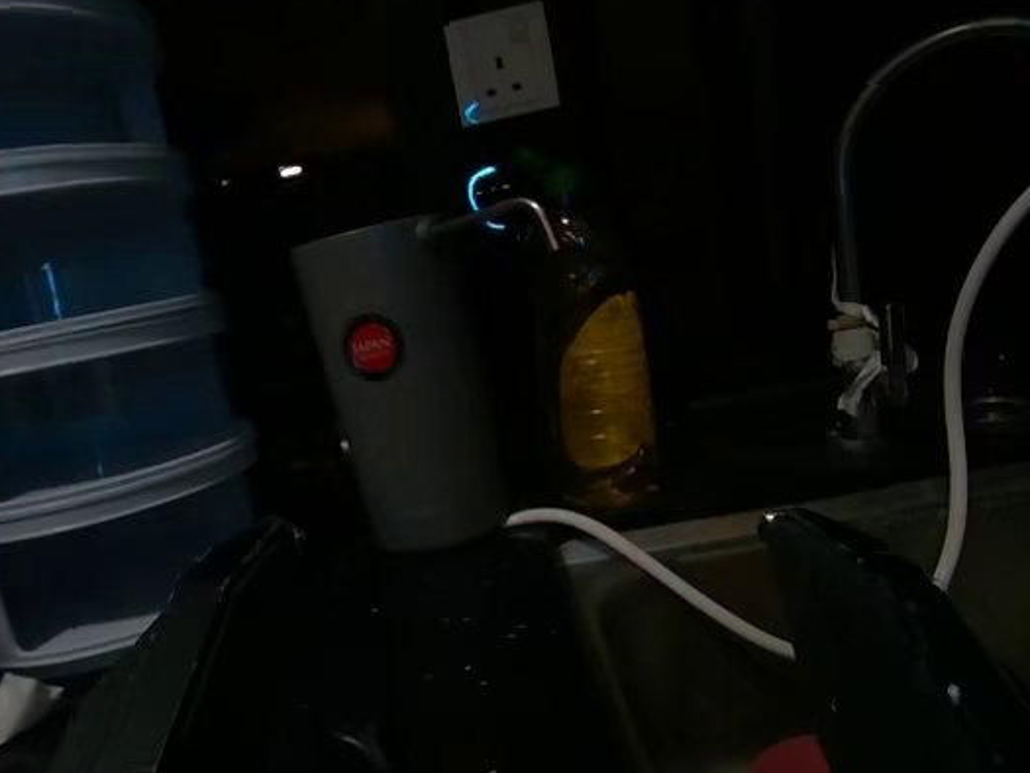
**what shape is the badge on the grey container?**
round

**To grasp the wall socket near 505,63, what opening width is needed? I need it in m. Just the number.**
0.079

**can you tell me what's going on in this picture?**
it's a dim view of a kitchen counter by a sink, with a big ribbed water bottle, a grey container with a red badge, a bottle with a yellow label, a tap and a white hose, and dark gripper jaws in front.

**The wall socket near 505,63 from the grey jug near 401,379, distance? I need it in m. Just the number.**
0.266

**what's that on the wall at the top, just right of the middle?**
a white power socket

